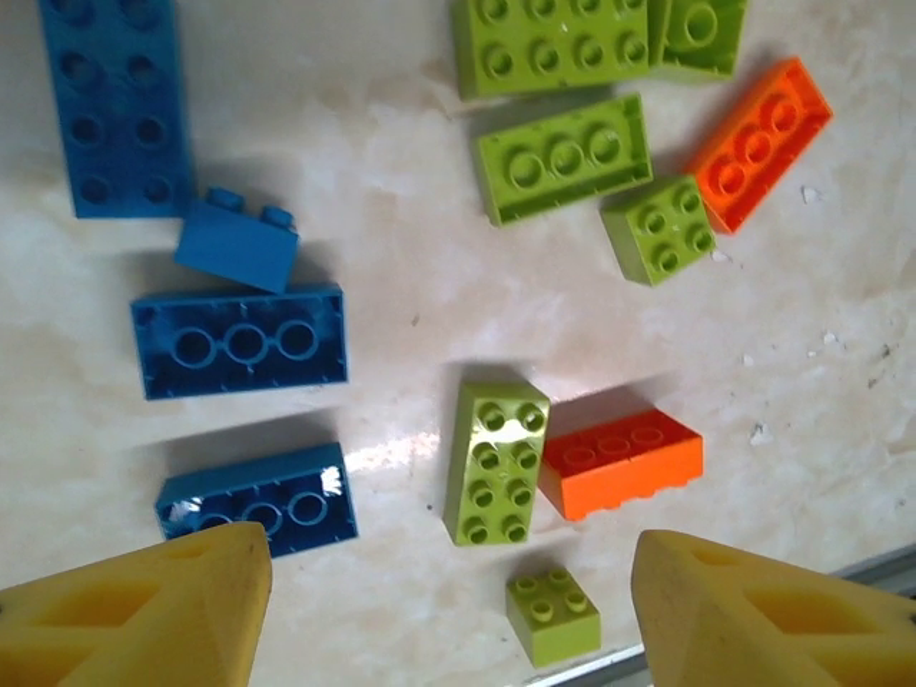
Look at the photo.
### Please indicate whether the robot's gripper is to the left or right of the small lime green brick @ (554, 619) in the image.
Left

### The small lime green lego @ (660, 232) is the destination. Which way should the larger green lego @ (501, 422) be pushed: left or right?
Right

### With the small lime green brick @ (554, 619) as the reference, is the larger green lego @ (501, 422) down or up on screen?
Up

### Down or up: in the picture, where is the small lime green lego @ (660, 232) compared with the small lime green brick @ (554, 619)?
Up

